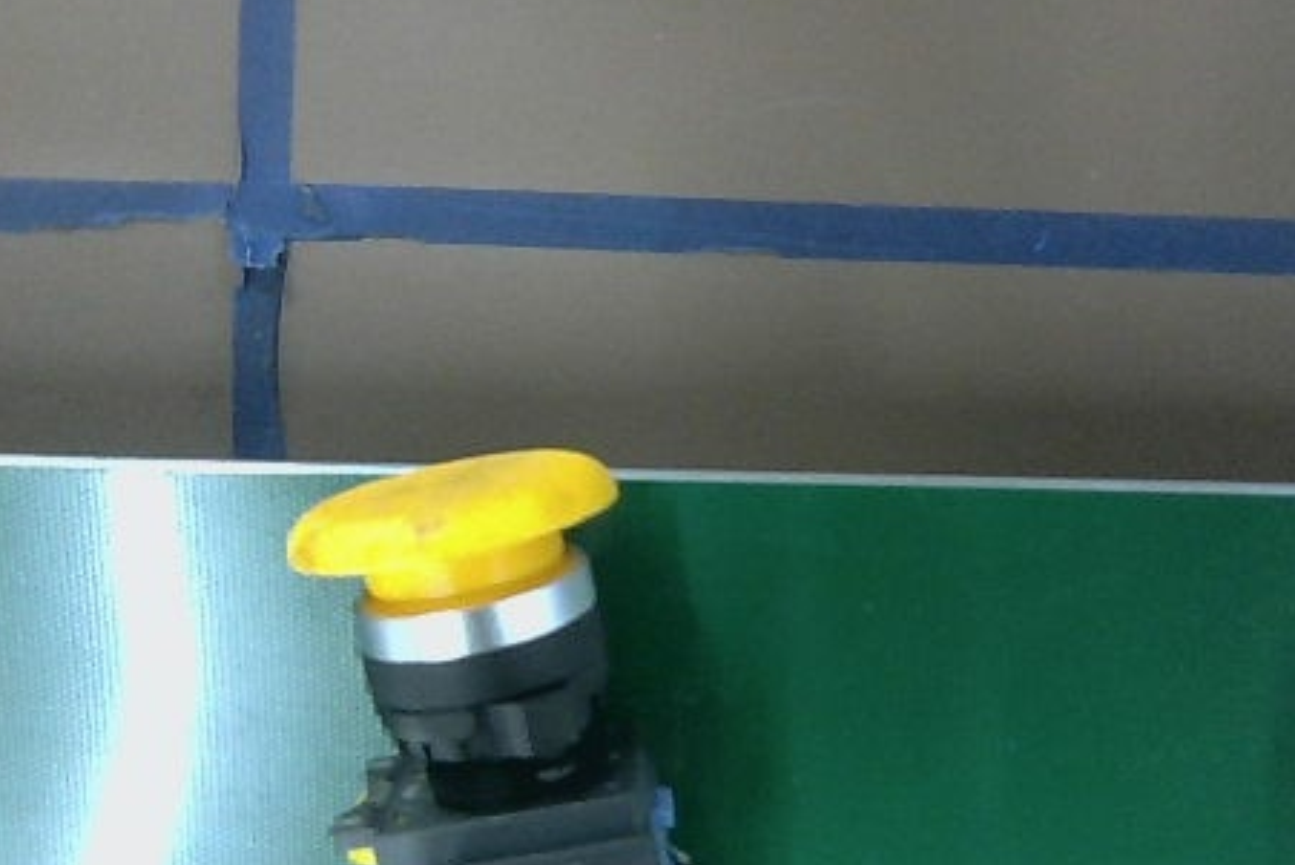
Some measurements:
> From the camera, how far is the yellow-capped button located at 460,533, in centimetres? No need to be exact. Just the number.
15
